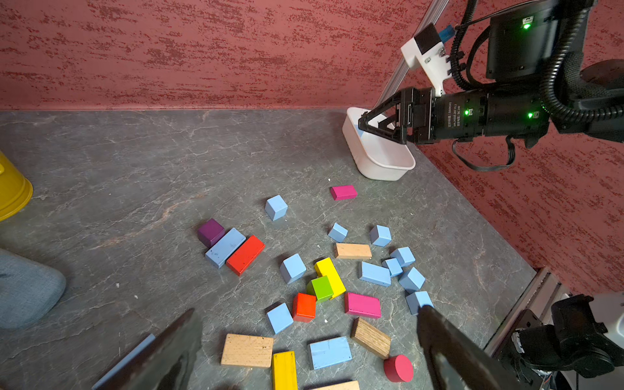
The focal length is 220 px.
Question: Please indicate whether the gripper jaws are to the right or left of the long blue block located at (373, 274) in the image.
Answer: left

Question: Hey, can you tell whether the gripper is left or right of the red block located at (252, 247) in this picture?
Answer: right

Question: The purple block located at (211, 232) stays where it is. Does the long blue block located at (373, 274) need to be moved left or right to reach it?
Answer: left

